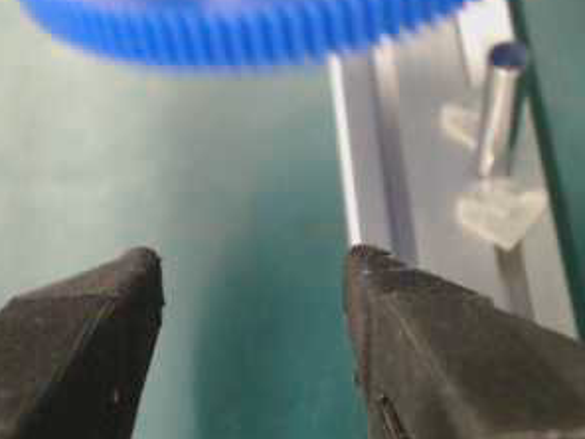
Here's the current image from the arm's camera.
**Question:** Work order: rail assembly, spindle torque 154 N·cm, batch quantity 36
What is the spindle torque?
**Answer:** The spindle torque is 154 N·cm.

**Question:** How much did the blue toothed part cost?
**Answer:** The photo can't show what it cost, so I can't tell.

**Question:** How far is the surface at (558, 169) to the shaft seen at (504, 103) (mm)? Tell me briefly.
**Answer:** 74 mm

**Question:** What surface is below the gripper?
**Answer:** A plain green surface

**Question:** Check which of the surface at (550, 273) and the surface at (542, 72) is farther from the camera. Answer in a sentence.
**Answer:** The surface at (542, 72) is further away.

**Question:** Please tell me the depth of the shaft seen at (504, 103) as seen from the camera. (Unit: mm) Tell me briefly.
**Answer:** Looks like 345 mm.

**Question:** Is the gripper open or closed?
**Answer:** Open

